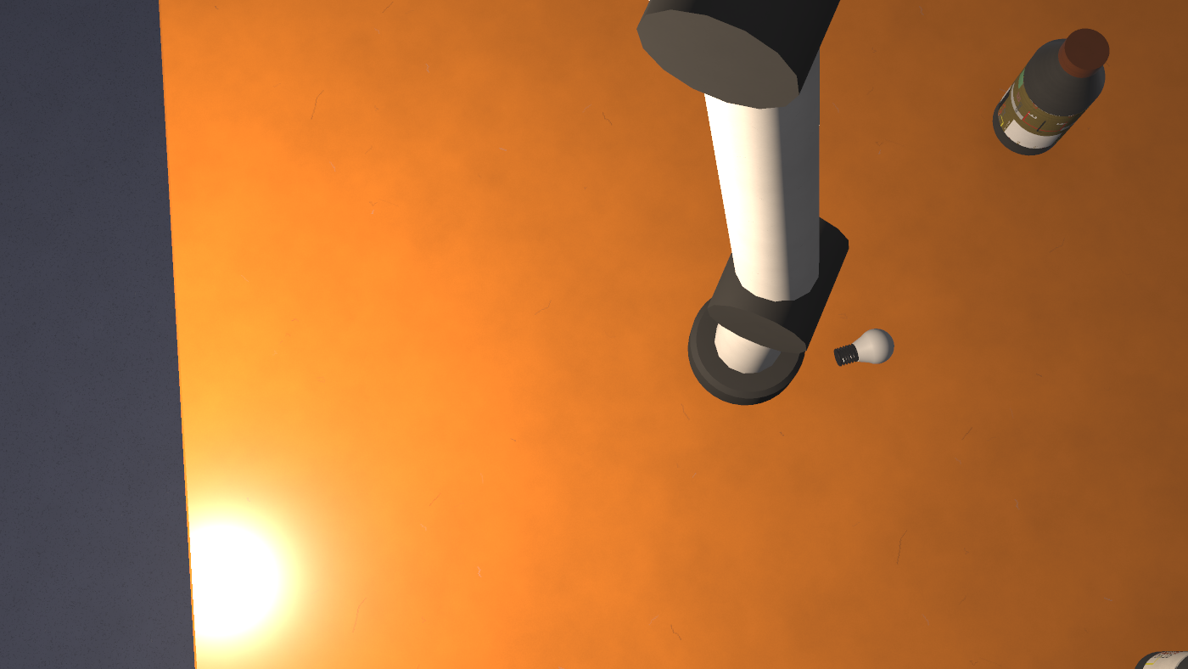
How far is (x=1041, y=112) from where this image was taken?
3.133 ft

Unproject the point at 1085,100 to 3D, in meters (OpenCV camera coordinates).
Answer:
(0.340, -0.162, 0.935)

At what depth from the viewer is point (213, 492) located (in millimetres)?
971

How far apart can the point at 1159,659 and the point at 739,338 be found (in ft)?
1.19

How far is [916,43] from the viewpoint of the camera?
3.437ft

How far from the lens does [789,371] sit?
953 millimetres

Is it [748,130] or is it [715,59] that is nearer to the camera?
[715,59]

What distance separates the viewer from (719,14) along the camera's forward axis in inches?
17.89

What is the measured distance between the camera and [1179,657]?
2.896 feet

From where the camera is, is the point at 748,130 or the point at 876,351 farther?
the point at 876,351

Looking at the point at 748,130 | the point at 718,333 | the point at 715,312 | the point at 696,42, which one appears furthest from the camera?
the point at 718,333

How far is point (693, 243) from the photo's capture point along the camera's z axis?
3.319 feet

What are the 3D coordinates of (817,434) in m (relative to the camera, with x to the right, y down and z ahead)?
(0.162, 0.072, 0.978)

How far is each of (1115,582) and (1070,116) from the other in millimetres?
330

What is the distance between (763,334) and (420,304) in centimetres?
30.7

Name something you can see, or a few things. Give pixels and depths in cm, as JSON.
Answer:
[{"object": "bulb", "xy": [866, 349], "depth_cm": 97.0}]

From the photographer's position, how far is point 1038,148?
101.3 centimetres

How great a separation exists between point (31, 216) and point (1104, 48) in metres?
1.50
